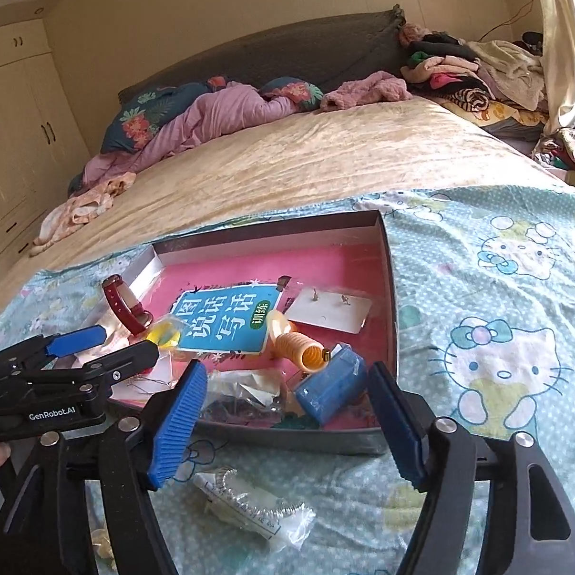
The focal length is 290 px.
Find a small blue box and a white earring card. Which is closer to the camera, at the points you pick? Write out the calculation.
Small blue box: pixel (327, 390), depth ≈ 14.9 cm
White earring card: pixel (327, 311), depth ≈ 22.2 cm
Compare the depths: 14.9 < 22.2
Closer to the camera: small blue box
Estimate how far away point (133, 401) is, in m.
0.200
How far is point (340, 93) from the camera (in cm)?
109.9
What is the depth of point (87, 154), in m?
2.146
